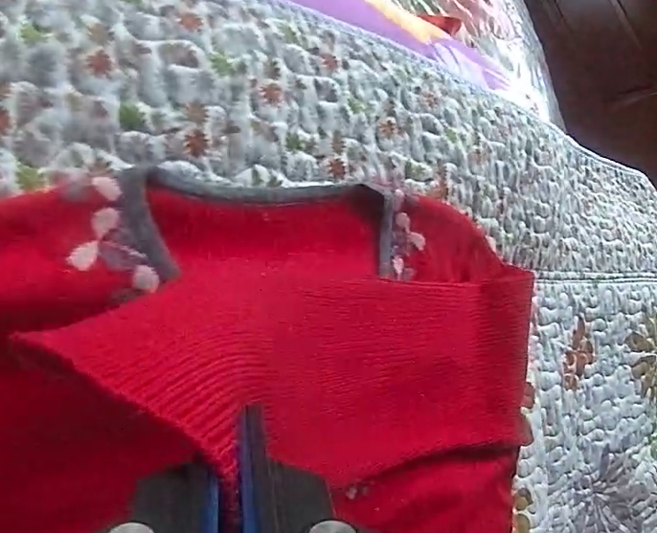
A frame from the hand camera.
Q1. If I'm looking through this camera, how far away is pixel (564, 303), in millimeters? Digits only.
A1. 590

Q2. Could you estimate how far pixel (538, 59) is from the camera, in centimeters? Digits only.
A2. 112.0

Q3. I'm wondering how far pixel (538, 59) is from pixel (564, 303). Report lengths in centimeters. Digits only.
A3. 73.0

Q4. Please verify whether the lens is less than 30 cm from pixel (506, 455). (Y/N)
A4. N.

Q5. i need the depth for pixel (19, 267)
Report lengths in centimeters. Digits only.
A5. 20.8

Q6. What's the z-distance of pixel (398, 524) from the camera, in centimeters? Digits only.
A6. 33.5

